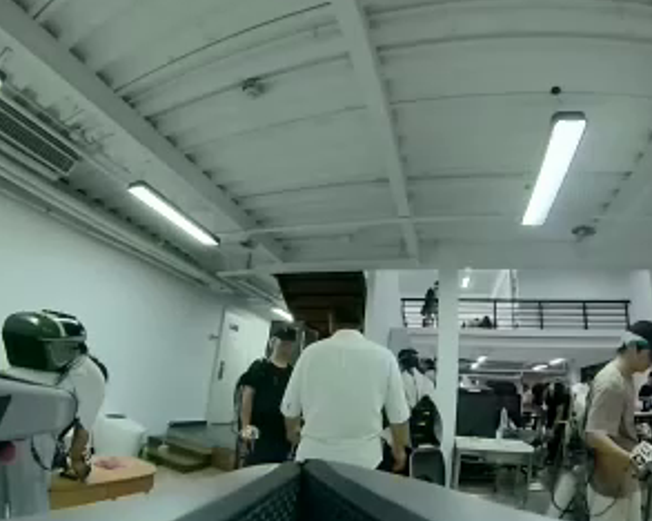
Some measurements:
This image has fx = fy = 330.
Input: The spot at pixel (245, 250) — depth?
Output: I'd estimate 4.21 meters.
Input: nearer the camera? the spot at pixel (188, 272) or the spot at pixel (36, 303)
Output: The spot at pixel (36, 303), I think.
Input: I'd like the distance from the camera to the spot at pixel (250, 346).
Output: 5.65 meters, roughly.
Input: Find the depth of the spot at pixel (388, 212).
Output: It's about 3.14 meters away.
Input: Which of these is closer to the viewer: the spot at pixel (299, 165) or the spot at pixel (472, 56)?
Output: That's the spot at pixel (472, 56).
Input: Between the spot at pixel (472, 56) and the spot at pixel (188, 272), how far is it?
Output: 3.92 meters
